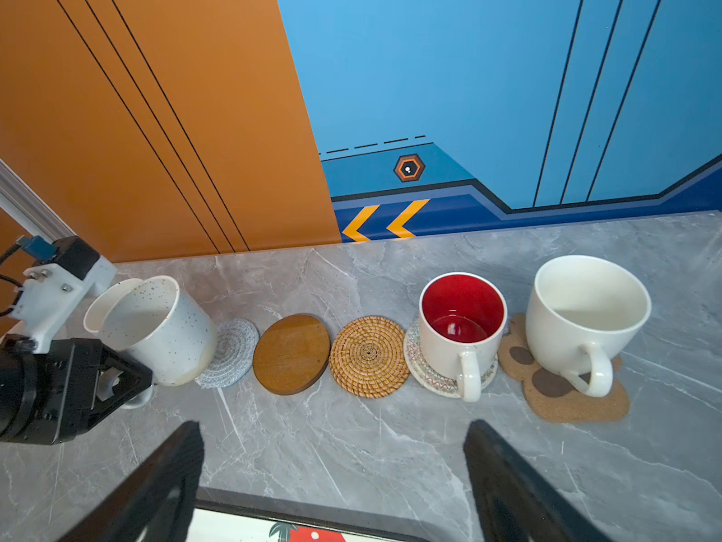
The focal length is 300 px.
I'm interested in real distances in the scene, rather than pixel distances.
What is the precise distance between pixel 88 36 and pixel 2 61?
0.160 m

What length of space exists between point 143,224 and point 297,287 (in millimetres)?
375

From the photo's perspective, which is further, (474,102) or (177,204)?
(177,204)

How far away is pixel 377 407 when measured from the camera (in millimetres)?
358

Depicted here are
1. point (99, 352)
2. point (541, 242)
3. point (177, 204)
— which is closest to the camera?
point (99, 352)

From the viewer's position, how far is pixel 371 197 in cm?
51.5

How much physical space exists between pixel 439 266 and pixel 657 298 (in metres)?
0.250

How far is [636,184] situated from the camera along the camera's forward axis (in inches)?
18.56

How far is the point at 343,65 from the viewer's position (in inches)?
14.97

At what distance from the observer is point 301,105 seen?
0.416 meters

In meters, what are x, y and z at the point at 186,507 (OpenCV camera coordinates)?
(-0.048, 0.061, 0.082)

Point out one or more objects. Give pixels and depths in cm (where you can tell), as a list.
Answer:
- woven coaster (231,351): 43.4 cm
- tilted mug (158,329)
- paw coaster (571,403): 32.5 cm

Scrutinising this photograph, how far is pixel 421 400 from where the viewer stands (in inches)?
13.99

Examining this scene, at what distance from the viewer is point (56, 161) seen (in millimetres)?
504

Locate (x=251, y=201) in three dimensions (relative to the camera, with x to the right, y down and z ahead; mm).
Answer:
(-201, -119, 537)

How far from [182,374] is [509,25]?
51.0cm

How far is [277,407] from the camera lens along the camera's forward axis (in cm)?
37.7

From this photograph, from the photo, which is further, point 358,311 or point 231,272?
point 231,272
